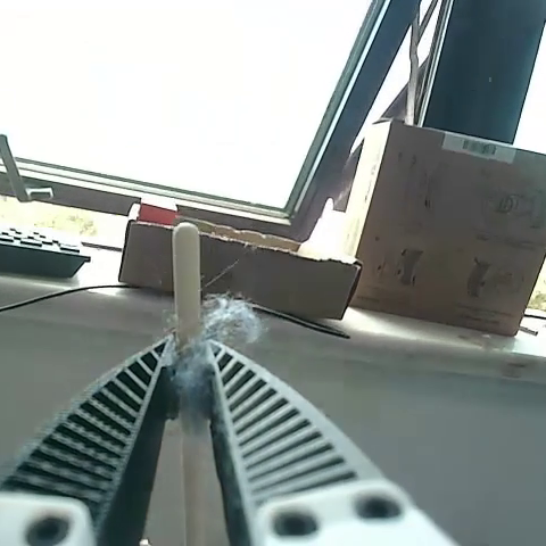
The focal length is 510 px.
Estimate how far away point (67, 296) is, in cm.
36.6
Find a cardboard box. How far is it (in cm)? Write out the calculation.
Pixel: (454, 213)
Edge pixels: (430, 320), (468, 137)
Apparent span = √((468 - 430)² + (320 - 137)²) = 187 px
Real span ≈ 17.0 cm
Distance = focal length × real span / apparent span = 510 × 17.0 / 187 = 46.4 cm
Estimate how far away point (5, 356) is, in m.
0.39
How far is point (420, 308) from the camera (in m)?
0.49
